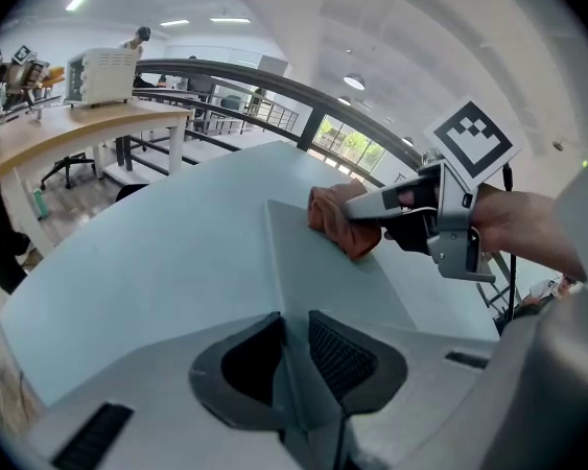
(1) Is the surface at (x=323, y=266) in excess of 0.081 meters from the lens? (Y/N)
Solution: Y
